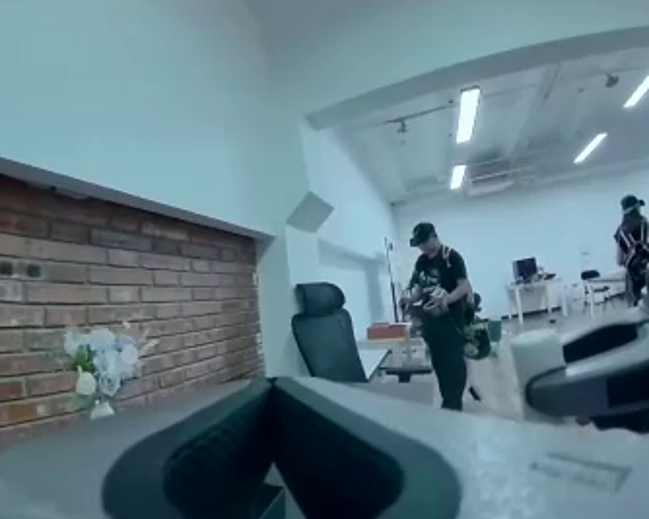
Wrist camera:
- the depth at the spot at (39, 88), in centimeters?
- 41 cm
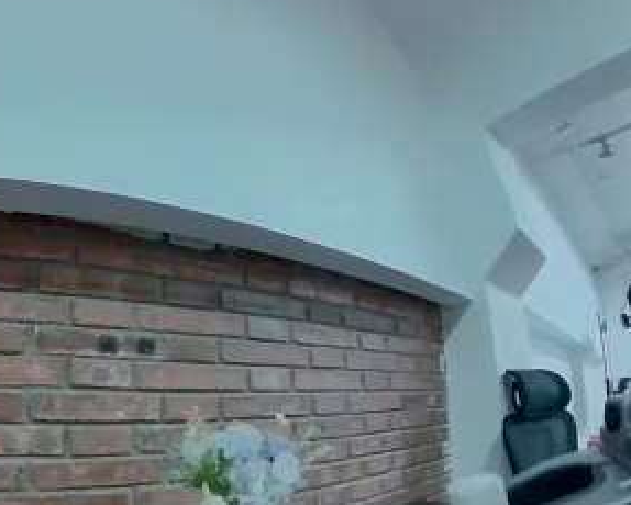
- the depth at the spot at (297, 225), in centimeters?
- 71 cm
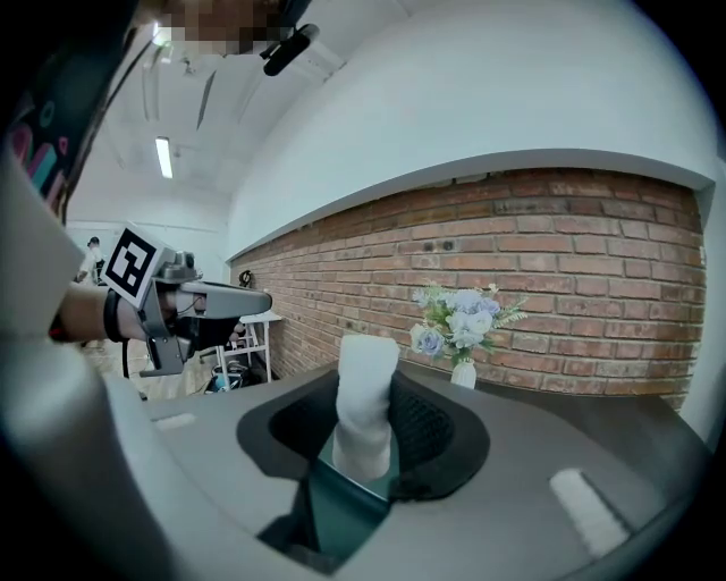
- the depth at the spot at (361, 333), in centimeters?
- 78 cm
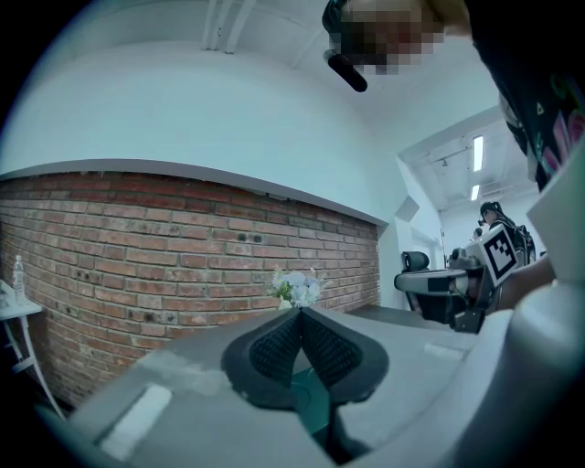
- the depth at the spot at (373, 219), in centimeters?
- 96 cm
